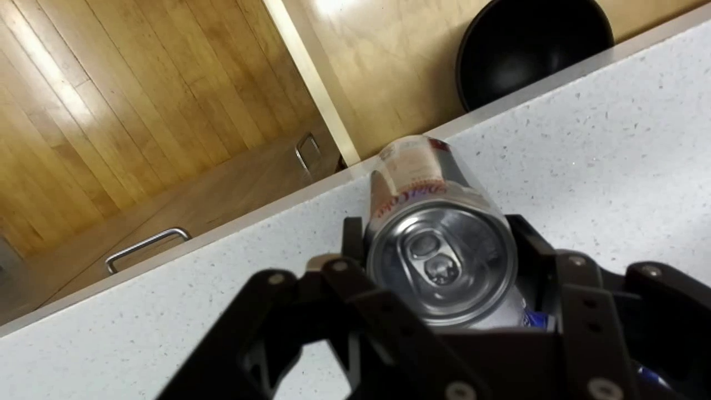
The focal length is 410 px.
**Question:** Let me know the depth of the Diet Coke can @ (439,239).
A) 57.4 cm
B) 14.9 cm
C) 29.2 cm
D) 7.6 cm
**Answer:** B

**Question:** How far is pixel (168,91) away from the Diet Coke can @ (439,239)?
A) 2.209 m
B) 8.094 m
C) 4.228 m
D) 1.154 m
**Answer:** D

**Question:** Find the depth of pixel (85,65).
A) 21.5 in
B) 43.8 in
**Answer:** B

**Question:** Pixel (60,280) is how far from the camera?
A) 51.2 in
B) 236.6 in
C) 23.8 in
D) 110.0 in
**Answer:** C

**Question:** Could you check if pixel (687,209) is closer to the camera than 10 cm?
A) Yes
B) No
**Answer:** B

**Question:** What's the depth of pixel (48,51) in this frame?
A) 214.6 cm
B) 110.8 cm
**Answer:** B

